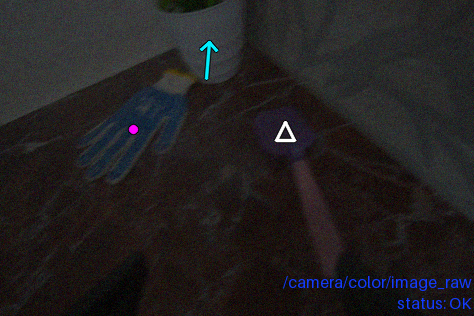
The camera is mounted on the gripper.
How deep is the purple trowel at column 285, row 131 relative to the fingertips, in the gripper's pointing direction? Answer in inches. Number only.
6.4
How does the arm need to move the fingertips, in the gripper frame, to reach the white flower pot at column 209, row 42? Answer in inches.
1.9 left / 3.7 up / 9.7 forward
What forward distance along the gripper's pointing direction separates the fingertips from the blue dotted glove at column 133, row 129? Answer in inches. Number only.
8.8
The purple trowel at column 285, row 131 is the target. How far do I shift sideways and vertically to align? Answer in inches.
2.1 right / 0.0 up
